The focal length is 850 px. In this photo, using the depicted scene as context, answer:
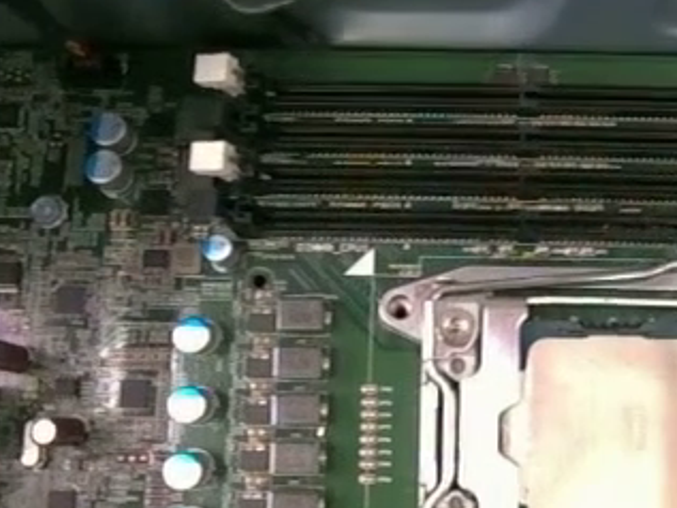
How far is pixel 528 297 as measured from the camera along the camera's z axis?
0.187 m

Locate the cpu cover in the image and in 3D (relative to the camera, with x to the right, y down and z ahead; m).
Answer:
(468,395), at (0.028, 0.031, 0.181)

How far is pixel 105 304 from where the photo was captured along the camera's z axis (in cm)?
20.0

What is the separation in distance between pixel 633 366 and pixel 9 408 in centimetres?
13.8

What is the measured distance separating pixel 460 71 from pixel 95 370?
0.109 meters

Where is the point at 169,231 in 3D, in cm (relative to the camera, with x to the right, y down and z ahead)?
(-3.8, -0.5, 20.0)

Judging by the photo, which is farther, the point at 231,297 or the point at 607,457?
the point at 231,297

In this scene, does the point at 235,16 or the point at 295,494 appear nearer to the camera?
the point at 295,494

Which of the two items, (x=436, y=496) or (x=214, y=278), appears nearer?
(x=436, y=496)

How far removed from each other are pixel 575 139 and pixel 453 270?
0.041m

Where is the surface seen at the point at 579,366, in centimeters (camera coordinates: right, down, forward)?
(5.2, 2.4, 17.7)

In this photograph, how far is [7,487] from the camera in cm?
19.3

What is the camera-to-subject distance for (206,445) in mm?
190

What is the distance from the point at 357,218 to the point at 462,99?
3.7 centimetres

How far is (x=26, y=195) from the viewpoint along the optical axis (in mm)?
208

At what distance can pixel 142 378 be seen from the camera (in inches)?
7.68

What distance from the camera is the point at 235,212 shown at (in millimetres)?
185

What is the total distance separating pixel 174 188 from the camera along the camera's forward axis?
20.4cm
